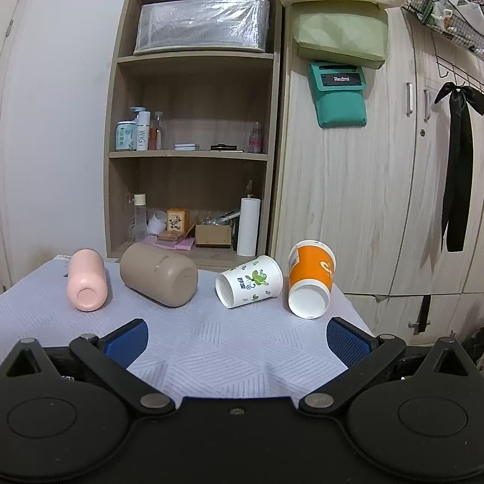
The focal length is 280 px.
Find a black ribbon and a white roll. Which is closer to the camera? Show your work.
Black ribbon: pixel (458, 163), depth ≈ 52.8 cm
White roll: pixel (248, 230), depth ≈ 85.3 cm
Comparison: 52.8 < 85.3
Closer: black ribbon
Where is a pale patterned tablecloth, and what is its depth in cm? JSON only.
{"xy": [225, 346], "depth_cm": 31.8}
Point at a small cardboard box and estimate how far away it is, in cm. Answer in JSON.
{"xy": [213, 235], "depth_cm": 90.6}
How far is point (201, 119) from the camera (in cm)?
93.9
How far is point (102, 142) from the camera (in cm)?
103.3
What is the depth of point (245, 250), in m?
0.874
